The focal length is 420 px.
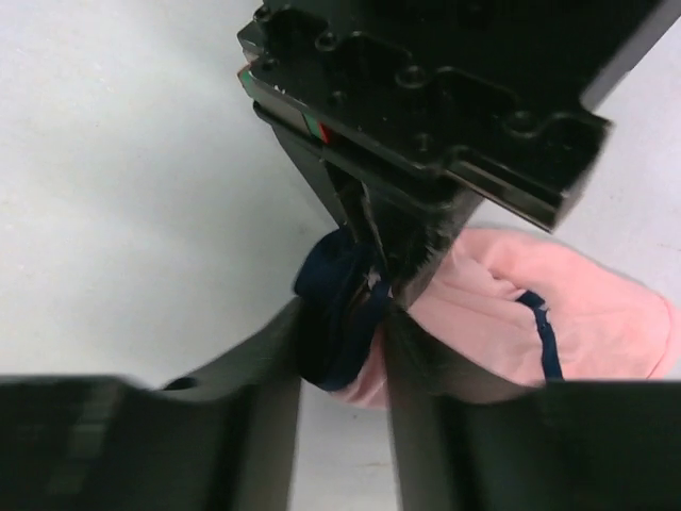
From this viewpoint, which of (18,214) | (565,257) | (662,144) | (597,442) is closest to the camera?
(597,442)

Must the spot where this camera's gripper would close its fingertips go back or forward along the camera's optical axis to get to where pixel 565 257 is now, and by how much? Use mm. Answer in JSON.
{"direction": "forward", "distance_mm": 44}

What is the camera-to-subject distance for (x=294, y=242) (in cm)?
14.8

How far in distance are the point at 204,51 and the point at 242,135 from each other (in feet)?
0.09

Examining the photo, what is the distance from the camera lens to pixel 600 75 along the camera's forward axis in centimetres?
6.1

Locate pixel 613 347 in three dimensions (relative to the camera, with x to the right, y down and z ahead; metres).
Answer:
(0.135, 0.045, 0.208)

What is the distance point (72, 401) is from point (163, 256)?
105mm

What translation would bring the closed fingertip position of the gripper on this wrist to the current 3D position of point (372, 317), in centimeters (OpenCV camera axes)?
(1.0, 0.2, -2.0)

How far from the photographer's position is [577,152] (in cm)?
6.1

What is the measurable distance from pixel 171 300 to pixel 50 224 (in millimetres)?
40

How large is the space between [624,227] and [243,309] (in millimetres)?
203

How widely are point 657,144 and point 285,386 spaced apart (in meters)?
0.24

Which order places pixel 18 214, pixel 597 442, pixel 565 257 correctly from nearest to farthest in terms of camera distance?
pixel 597 442, pixel 18 214, pixel 565 257

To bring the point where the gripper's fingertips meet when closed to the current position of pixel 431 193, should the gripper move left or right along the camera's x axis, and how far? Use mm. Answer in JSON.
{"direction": "right", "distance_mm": 17}

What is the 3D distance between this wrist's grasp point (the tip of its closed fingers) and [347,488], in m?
0.09

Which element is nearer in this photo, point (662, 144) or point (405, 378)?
point (405, 378)

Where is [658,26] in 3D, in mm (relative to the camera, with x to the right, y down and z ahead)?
(55, -41, 73)

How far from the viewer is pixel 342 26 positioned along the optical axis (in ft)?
0.26

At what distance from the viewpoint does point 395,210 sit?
0.09m

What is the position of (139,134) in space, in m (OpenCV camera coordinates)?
(-0.061, -0.036, 0.122)

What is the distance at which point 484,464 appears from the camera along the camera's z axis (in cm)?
4.2

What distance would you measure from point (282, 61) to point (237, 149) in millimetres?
52

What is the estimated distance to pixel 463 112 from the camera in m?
0.07

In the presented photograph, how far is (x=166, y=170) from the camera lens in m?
0.13

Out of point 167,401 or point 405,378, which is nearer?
point 167,401

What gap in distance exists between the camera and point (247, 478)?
0.208ft

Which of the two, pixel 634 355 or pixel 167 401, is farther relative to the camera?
pixel 634 355
